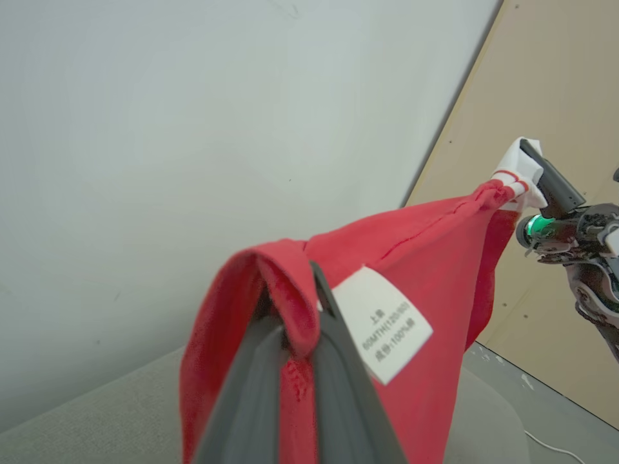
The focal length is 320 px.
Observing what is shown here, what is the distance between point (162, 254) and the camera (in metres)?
0.53

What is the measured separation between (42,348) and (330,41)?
2.345ft

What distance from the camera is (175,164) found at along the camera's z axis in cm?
46.6

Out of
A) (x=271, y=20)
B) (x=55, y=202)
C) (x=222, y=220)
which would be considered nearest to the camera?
(x=55, y=202)

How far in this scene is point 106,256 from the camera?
1.489ft

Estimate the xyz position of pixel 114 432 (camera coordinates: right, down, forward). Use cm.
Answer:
(-21.3, 22.1, 33.1)

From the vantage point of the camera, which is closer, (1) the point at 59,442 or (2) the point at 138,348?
(1) the point at 59,442

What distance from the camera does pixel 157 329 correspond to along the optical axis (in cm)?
62.2

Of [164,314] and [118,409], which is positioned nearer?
[118,409]

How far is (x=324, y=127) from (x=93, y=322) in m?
0.59

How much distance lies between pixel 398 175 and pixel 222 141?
32.31 inches

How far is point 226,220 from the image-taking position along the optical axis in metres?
0.62

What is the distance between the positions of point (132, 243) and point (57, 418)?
243 millimetres

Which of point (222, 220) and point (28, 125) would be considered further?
point (222, 220)

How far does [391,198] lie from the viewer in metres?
1.23

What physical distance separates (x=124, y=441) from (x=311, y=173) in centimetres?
60.6

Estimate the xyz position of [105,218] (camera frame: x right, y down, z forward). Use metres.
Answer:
(-0.286, -0.018, 0.423)

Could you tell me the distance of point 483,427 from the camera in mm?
543

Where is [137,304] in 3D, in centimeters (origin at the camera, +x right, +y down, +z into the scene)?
(-30.7, 13.0, 54.7)

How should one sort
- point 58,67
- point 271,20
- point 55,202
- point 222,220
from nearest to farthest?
point 58,67 < point 55,202 < point 271,20 < point 222,220

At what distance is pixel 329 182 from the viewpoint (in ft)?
2.77

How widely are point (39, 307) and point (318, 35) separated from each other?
2.053 ft

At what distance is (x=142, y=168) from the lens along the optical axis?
43.0cm
